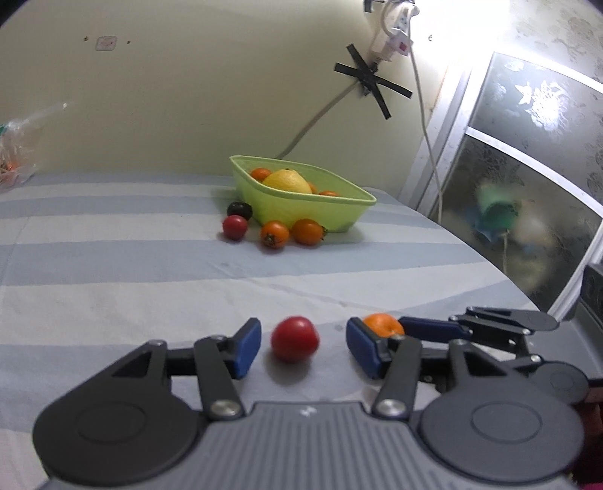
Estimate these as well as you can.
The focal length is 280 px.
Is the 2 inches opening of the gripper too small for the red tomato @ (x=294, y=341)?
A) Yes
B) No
B)
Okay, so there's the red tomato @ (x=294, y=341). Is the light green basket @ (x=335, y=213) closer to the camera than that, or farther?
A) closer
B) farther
B)
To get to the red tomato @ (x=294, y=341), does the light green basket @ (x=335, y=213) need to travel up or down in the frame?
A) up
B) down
B)
